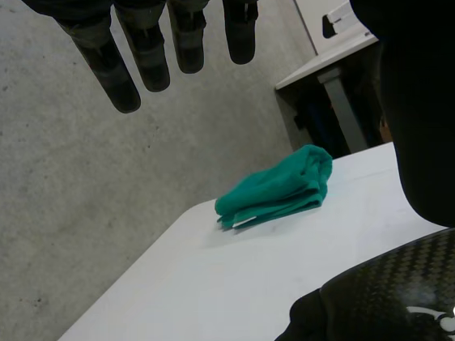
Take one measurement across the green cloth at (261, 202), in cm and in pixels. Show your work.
Real size ≈ 24.7 cm
Opposite edges: (221, 224), (332, 164)
Apparent size = √((332 - 221)² + (224 - 164)²) = 126 px
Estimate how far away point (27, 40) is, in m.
0.676
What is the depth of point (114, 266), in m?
0.707
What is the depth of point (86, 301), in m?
0.637
